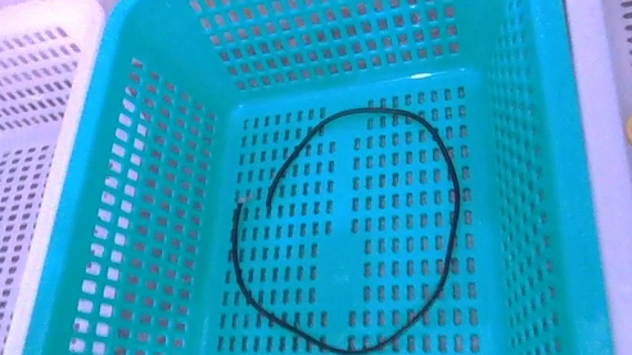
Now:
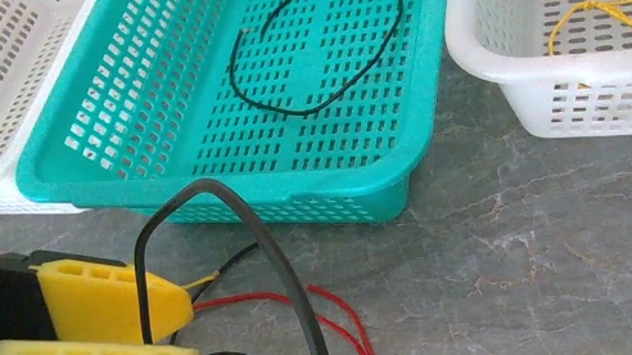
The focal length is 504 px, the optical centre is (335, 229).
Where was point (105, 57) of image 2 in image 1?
[76, 321]
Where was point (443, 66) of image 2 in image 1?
hidden
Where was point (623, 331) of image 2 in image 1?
out of view
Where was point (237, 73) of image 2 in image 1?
[244, 265]
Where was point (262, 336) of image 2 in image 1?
out of view
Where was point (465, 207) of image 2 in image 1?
out of view
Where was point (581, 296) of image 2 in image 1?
out of view
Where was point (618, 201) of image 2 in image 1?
out of view
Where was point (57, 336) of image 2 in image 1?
out of view
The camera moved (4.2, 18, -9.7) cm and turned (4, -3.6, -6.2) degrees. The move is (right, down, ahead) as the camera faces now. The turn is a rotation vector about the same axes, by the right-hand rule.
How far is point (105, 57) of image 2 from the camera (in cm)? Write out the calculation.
In image 1: (76, 321)
Lens distortion: small
Without the rotation = (76, 321) rotated by (-4, 3.6, 6.2) degrees = (102, 328)
Parallax in y = 328 - 57 = 271 px
Pixels from centre = 328 - 229 = 99 px
Depth = (focal length * move down - pixels from centre * move ahead) / parallax = (504 * 18 - 99 * (-9.7)) / 271 = (9072 - (-960.3)) / 271 = 10032.3 / 271 = 37.0 cm
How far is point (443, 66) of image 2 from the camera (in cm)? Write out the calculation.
In image 1: hidden, so can't triangulate
Depth by eye ~ 37.3 cm
